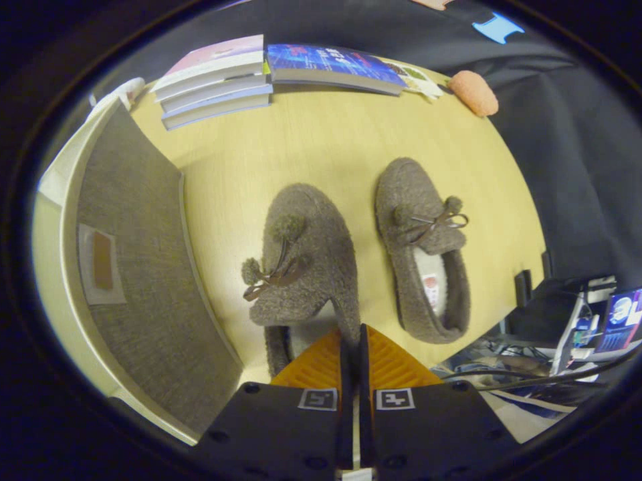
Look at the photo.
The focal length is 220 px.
**Question:** What is the depth value of the pale wooden tabletop at pixel (327, 140)?
**Answer:** 10.8 inches

**Question:** What's the extra depth of the spot at pixel (412, 143) beyond the spot at pixel (369, 195)?
**Answer:** 1.7 inches

**Question:** how far away is the spot at pixel (228, 119) from the camera in this shot
**Answer:** 9.9 inches

**Question:** How far is the spot at pixel (529, 204) from me, looking through this camera?
**Answer:** 13.8 inches

**Question:** Is the spot at pixel (285, 174) more remote from the camera than the spot at pixel (300, 363)?
**Answer:** yep

**Question:** How far does the pale wooden tabletop at pixel (327, 140) sit from the spot at pixel (369, 195)?
**Answer:** 4.3 inches

**Question:** Tell me the distance from the viewpoint to the spot at pixel (452, 320).
**Answer:** 7.2 inches

**Question:** The spot at pixel (529, 204) is how far from the spot at pixel (228, 119)?
**Answer:** 26.2 inches

